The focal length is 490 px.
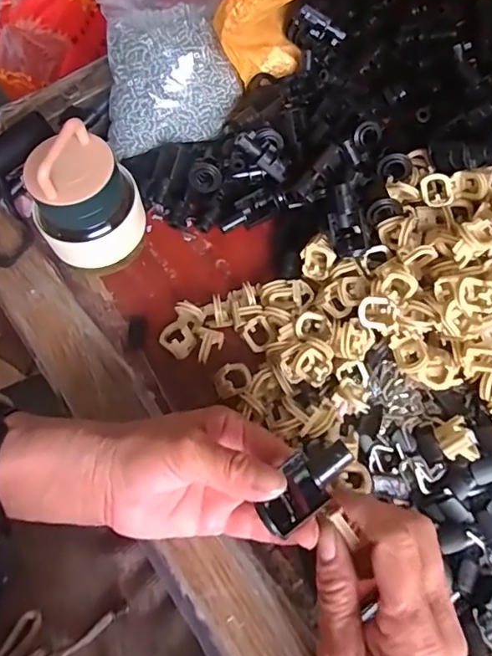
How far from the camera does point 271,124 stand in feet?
1.270

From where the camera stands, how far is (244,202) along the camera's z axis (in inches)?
16.00

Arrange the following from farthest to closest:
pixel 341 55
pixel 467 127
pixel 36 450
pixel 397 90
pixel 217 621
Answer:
pixel 341 55 > pixel 397 90 > pixel 467 127 > pixel 217 621 > pixel 36 450

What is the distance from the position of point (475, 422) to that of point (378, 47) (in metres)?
0.347

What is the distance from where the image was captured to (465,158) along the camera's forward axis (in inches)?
13.90

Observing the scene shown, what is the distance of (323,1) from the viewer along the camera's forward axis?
42.2cm

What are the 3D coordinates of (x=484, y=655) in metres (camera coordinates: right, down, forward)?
(0.130, 0.165, 0.337)

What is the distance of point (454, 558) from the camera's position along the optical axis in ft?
1.154

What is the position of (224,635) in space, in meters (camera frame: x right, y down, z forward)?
(-0.014, 0.158, 0.333)

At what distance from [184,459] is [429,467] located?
0.575 ft

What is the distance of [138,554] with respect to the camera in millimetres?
404

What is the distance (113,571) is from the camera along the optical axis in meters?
0.377

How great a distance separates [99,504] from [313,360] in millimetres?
160

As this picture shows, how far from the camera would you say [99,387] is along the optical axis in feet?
1.190

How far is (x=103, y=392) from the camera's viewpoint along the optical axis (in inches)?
14.27

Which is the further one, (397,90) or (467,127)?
(397,90)

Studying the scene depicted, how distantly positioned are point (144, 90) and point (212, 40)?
74 mm

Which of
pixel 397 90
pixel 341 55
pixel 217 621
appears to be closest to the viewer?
pixel 217 621

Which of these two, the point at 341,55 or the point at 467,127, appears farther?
the point at 341,55

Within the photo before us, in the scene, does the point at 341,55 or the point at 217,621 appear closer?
the point at 217,621

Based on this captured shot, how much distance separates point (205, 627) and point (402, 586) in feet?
0.452

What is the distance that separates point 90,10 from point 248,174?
0.509 m

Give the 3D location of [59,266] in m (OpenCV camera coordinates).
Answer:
(-0.155, -0.059, 0.397)
